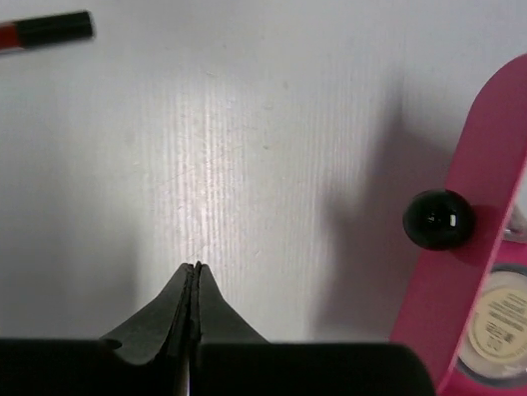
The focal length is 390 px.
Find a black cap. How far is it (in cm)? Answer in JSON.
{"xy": [47, 30], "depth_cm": 20.2}
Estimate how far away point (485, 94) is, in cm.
21.4
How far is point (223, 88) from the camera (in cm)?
23.4
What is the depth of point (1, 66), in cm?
20.6
